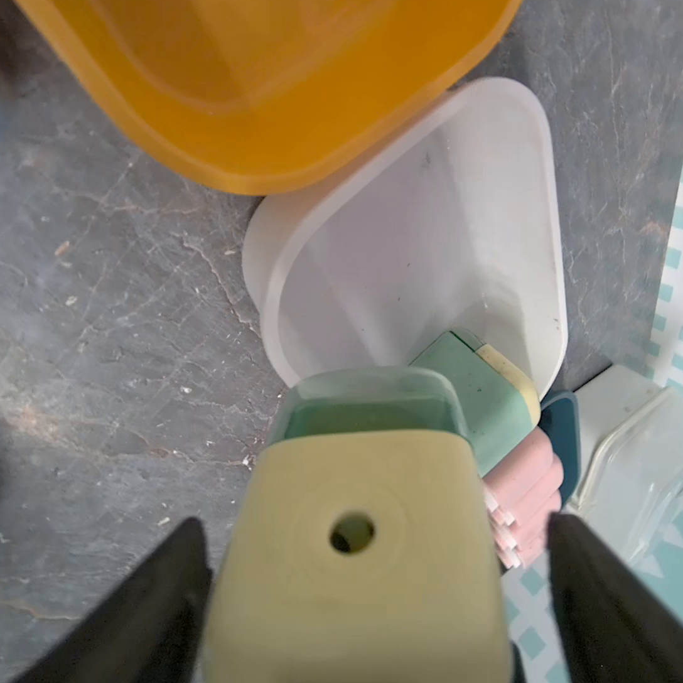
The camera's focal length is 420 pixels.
Relative to the gripper's current aim, how far over and up or down is the orange-yellow bin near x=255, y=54? (Unit: m) Number only. Count right and down as positive.

[-0.047, -0.096]

In the direction the gripper is pointing, how far off is the orange-yellow bin? (Unit: m) Number only.

0.135

